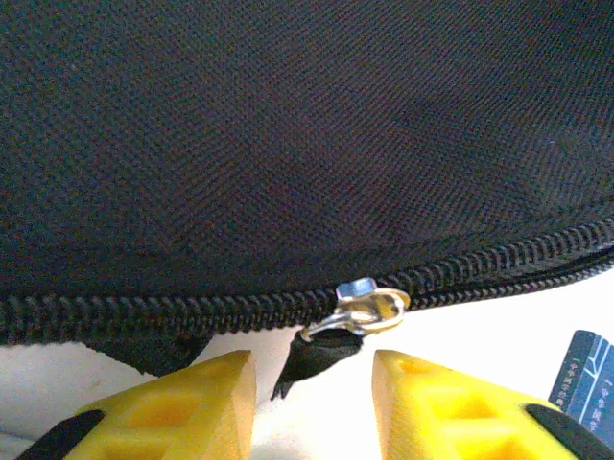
Looking through the camera, the point at (589, 296) is about 7.1 inches away.
Seen from the camera, of the point at (572, 355) and the point at (239, 395) the further one is the point at (572, 355).
From the camera's viewpoint, the closer of the point at (285, 434) and the point at (405, 365) is the point at (405, 365).
The picture puts the point at (460, 399) at a depth of 2.8 inches.
The camera's distance to the point at (537, 410) comes out to 2.5 inches.
